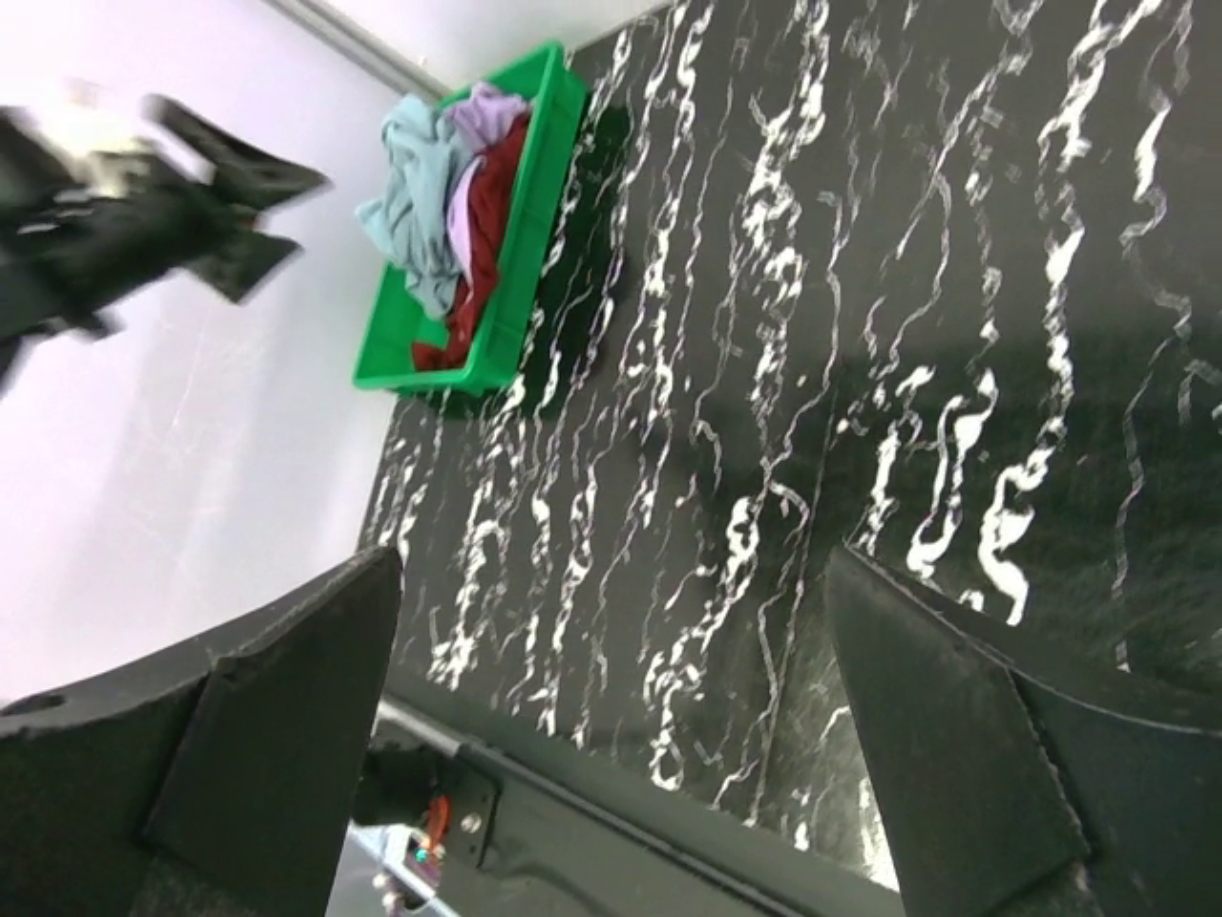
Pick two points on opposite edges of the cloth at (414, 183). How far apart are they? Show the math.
Physical size: about 17.4 cm
Opposite edges: (406, 275), (423, 101)
Size in pixels = sqrt((423 - 406)^2 + (275 - 101)^2) = 175 px
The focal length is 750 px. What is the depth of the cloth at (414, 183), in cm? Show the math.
Distance from the camera = focal length * physical size / size in pixels = 750 * 17.4 / 175 = 74.6 cm
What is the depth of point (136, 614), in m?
0.765
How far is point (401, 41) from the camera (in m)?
0.889
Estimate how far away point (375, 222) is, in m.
0.843
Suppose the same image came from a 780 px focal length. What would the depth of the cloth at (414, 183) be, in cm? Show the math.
Distance from the camera = focal length * physical size / size in pixels = 780 * 17.4 / 175 = 77.6 cm
